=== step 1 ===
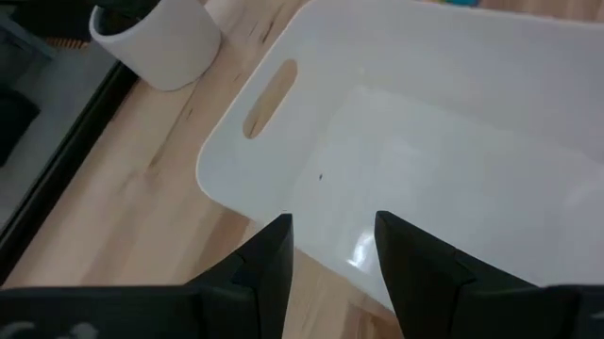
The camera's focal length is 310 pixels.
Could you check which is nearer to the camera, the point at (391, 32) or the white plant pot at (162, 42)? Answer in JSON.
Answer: {"answer": "point at (391, 32)"}
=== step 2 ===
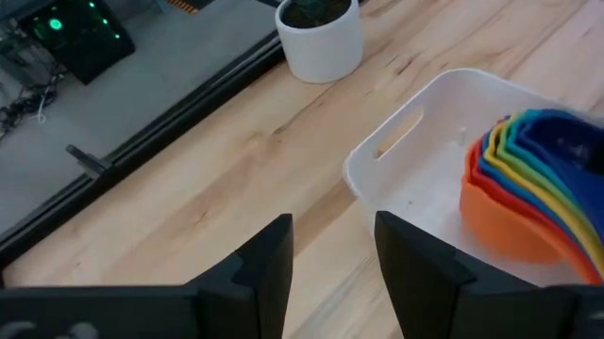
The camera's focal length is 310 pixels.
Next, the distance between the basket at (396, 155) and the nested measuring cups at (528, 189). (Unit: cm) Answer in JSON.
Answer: {"answer_cm": 10.6}
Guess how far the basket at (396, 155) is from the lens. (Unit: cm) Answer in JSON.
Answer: {"answer_cm": 26.7}
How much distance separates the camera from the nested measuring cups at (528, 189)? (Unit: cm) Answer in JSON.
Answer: {"answer_cm": 17.8}
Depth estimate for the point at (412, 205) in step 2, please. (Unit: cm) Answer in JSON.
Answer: {"answer_cm": 26.7}
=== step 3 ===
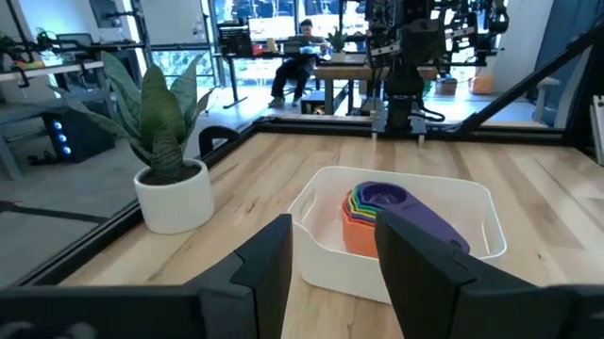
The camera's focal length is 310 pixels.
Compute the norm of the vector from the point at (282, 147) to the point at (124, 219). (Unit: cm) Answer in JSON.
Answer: {"answer_cm": 39.1}
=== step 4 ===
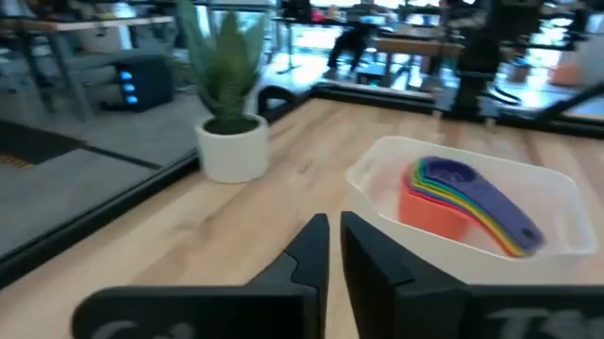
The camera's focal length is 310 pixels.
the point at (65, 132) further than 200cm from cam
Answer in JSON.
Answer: {"answer": true}
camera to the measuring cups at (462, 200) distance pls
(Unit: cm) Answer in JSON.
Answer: {"answer_cm": 28.1}
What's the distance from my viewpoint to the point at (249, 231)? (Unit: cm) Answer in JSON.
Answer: {"answer_cm": 35.4}
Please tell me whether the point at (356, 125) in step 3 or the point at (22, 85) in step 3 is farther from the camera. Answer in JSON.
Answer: {"answer": "point at (22, 85) in step 3"}
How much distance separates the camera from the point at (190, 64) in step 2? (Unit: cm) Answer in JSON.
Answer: {"answer_cm": 218.7}
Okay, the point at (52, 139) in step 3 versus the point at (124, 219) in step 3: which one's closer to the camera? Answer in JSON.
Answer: {"answer": "point at (124, 219) in step 3"}
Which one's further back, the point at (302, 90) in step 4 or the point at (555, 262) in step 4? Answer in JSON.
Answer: {"answer": "point at (302, 90) in step 4"}
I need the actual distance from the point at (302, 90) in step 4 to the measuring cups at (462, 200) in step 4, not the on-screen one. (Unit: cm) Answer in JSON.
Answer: {"answer_cm": 58.0}
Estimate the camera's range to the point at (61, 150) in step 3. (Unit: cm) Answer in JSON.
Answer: {"answer_cm": 316.6}
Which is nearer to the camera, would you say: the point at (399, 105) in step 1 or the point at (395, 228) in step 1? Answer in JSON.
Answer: {"answer": "point at (395, 228) in step 1"}
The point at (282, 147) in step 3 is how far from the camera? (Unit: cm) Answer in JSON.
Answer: {"answer_cm": 74.0}
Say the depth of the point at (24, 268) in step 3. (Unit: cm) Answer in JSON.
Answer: {"answer_cm": 171.4}
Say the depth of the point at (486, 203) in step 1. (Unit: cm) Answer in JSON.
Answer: {"answer_cm": 18.0}
